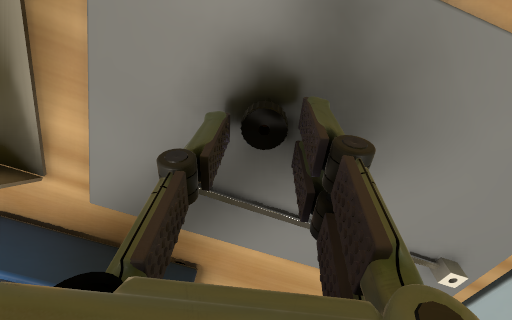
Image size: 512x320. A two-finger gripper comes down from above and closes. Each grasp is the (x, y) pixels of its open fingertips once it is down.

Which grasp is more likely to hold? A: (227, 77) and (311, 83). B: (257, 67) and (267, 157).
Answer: B

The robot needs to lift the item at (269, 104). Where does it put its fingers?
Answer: [[227, 114], [305, 120]]

